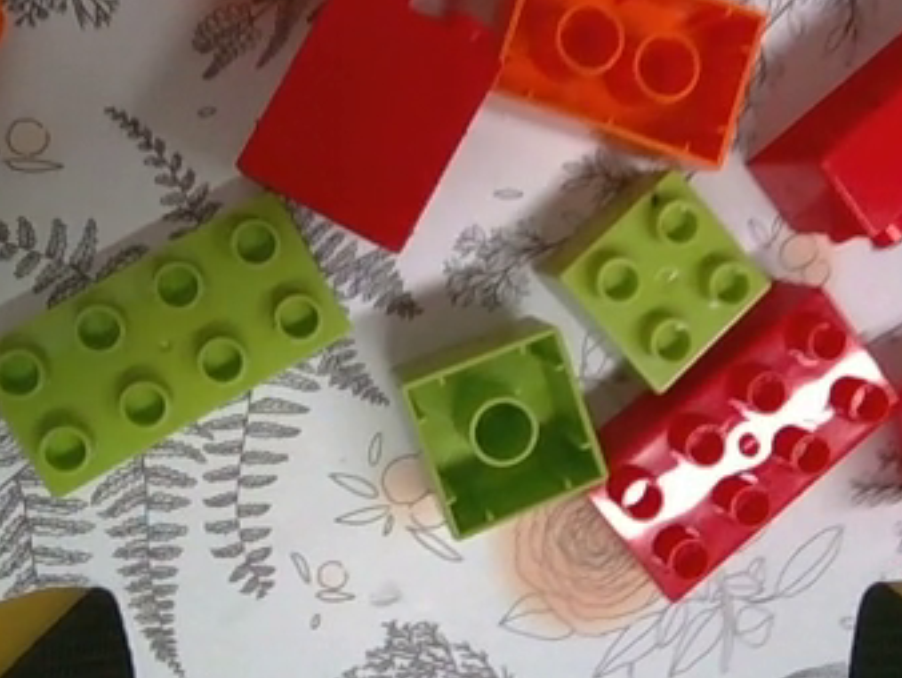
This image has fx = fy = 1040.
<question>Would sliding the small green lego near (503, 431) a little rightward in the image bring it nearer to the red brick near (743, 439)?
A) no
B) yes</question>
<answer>B</answer>
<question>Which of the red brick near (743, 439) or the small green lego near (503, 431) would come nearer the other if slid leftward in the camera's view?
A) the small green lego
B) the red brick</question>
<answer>B</answer>
